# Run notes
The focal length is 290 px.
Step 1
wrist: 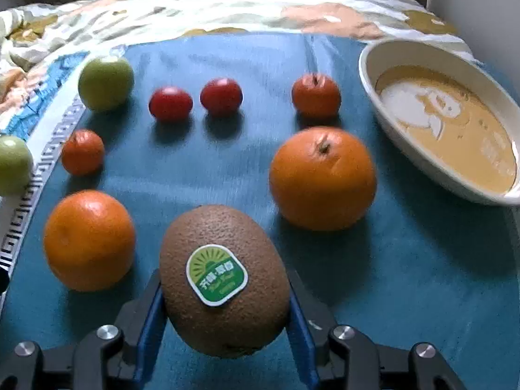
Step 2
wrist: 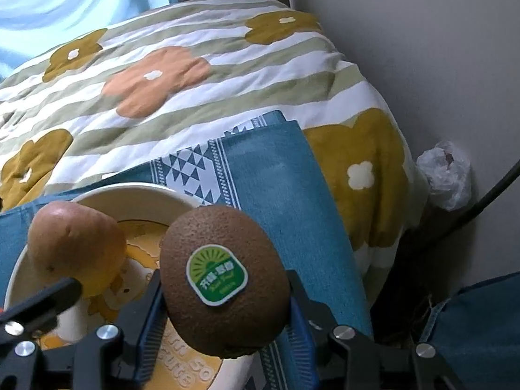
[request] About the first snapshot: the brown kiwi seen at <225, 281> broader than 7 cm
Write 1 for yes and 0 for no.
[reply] 0
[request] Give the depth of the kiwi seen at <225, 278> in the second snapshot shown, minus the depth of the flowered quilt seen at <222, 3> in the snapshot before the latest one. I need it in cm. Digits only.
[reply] -65.7
